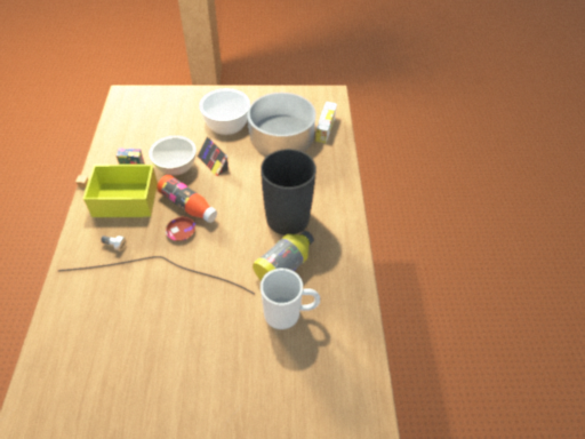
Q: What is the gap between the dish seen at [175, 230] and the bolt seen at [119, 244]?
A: 8.1cm
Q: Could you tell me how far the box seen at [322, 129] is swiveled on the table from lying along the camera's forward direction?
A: 15 deg
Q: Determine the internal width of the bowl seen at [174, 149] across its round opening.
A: 9.8cm
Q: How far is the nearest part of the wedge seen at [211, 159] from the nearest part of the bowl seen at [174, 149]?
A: 2.5cm
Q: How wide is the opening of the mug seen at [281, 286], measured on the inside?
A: 7.0cm
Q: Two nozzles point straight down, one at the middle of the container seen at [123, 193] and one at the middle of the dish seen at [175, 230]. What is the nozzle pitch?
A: 16.6cm
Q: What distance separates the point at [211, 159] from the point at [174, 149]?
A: 9.9cm
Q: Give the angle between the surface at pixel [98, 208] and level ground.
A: 90 deg
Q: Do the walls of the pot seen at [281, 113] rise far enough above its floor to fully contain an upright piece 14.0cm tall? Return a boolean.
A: false
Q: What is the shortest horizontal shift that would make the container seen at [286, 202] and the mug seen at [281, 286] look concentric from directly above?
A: 23.6cm
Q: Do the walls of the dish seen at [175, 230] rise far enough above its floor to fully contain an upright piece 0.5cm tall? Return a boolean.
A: true
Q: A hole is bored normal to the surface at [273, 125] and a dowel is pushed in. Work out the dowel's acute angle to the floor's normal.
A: 0 deg
